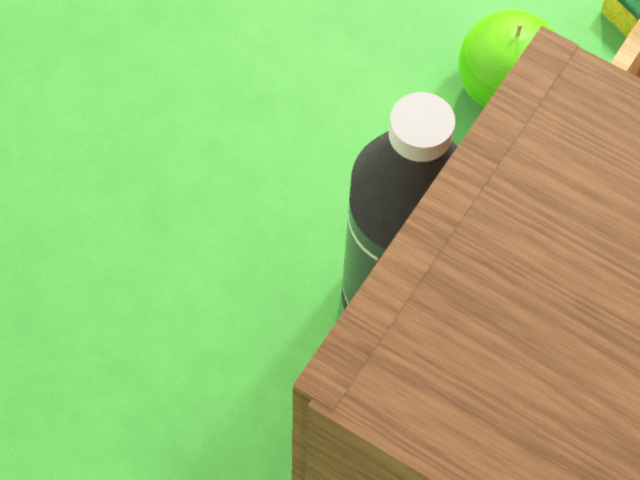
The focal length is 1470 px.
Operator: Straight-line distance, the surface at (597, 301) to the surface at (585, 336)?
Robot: 16 millimetres
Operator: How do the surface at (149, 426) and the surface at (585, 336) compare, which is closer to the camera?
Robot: The surface at (585, 336)
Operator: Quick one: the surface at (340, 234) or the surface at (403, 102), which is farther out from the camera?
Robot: The surface at (340, 234)
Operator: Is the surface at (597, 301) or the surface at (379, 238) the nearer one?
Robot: The surface at (597, 301)
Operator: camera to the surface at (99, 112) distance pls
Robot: 904 millimetres
